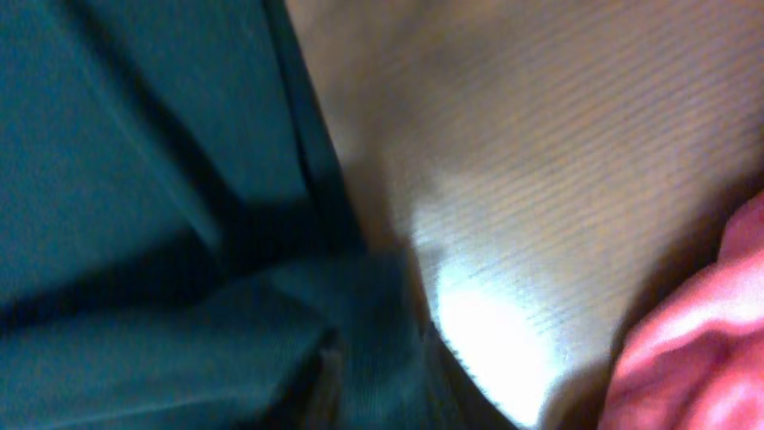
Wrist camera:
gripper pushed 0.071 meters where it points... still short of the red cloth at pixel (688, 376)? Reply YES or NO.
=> NO
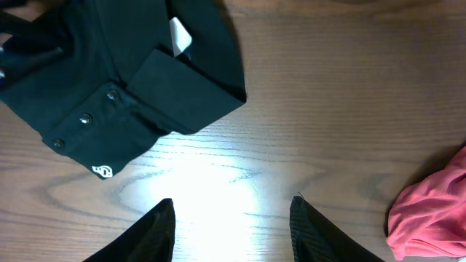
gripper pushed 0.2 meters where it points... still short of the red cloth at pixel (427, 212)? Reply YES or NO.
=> NO
